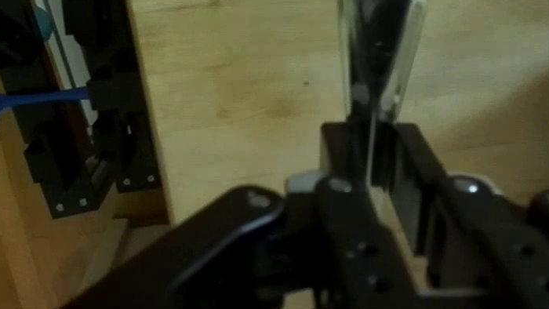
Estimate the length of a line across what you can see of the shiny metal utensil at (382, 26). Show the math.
Physical size ≈ 2.1 cm
Opposite edges: (340, 22), (421, 31)
Size in the image = √((421 - 340)² + (31 - 22)²) = 81 px
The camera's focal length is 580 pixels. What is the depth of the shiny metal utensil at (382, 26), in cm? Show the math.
Depth = focal length · physical size / size in the image = 580 · 2.1 / 81 = 15.0 cm
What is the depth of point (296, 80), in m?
0.217
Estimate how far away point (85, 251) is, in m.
1.245
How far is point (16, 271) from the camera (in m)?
1.255
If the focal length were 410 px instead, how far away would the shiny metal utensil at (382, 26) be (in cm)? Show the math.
Depth = focal length · physical size / size in the image = 410 · 2.1 / 81 = 10.6 cm
